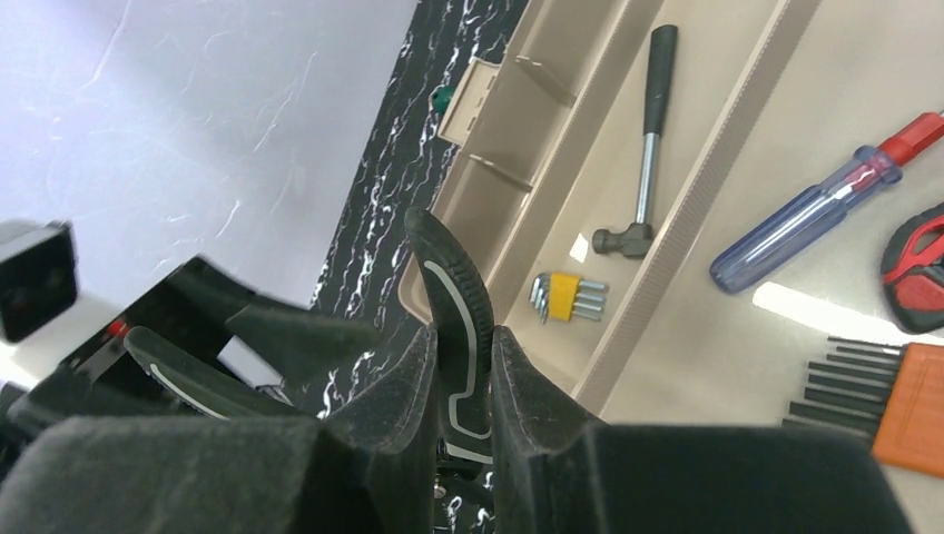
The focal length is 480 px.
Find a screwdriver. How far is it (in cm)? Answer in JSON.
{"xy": [814, 211], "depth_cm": 20.8}
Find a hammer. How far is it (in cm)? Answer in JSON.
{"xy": [630, 241], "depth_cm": 32.1}
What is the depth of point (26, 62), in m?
0.47
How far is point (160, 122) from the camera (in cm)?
57.2
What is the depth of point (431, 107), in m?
0.67
